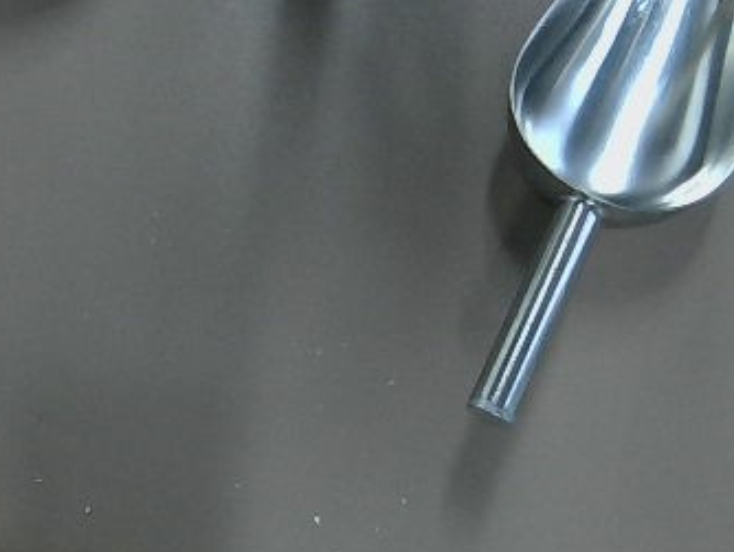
- Say the depth of point [598, 9].
[A] 81.3 in
[B] 174.3 in
[C] 17.7 in
[D] 37.9 in
- C
- Tell me the distance from the viewpoint to point [662, 381].
[A] 17.5 in
[B] 9.3 in
- A
- What's the range from the camera to point [535, 135]?
[A] 16.4 in
[B] 10.3 in
[C] 26.2 in
[D] 6.5 in
- A
- Need depth of point [730, 104] from the camera.
[A] 17.2 in
[B] 9.5 in
[C] 5.2 in
[D] 31.3 in
- A
- How far are point [581, 78] and point [730, 104] from each other?
[A] 2.4 in
[B] 5.1 in
- A
